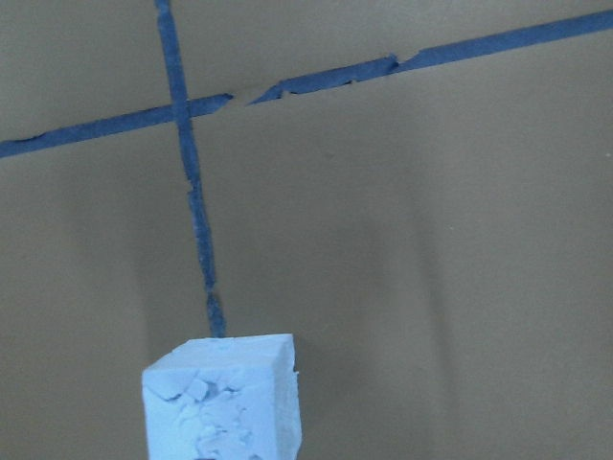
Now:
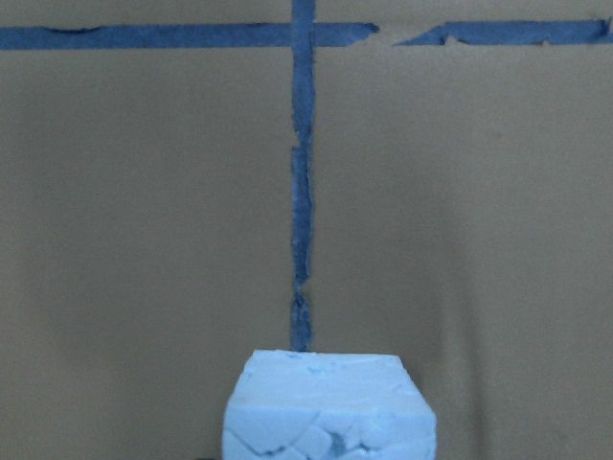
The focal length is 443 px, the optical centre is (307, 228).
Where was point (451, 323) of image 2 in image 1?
[321, 298]
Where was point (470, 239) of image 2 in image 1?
[324, 235]
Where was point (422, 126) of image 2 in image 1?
[276, 160]
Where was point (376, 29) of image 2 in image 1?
[231, 96]
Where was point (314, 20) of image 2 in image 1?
[187, 99]
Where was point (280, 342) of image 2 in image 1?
[203, 331]
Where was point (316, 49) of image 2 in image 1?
[192, 119]
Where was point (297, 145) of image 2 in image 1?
[191, 189]
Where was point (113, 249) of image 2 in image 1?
[79, 285]
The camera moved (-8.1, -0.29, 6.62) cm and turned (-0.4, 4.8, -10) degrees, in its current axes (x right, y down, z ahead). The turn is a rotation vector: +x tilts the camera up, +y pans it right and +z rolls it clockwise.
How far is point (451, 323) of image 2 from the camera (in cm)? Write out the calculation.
In image 1: (321, 298)
Lens distortion: small
Corrected for the turn = (321, 298) rotated by (0.4, -4.8, 10) degrees = (272, 293)
Shift in x = 272 − 451 = -179 px
Pixels from centre = 272 − 307 = -35 px
Depth = (focal length × move right − pixels from centre × move ahead) / shift = (443 × (-8.1) − (-35) × 6.62) / (-179) = (-3588.3 − (-231.7)) / (-179) = -3356.6 / (-179) = 18.8 cm
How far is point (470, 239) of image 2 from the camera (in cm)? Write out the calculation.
In image 1: (324, 235)
Lens distortion: small
Corrected for the turn = (324, 235) rotated by (0.4, -4.8, 10) degrees = (286, 232)
Shift in x = 286 − 470 = -184 px
Pixels from centre = 286 − 307 = -21 px
Depth = (focal length × move right − pixels from centre × move ahead) / shift = (443 × (-8.1) − (-21) × 6.62) / (-184) = (-3588.3 − (-139.02)) / (-184) = -3449.28 / (-184) = 18.7 cm
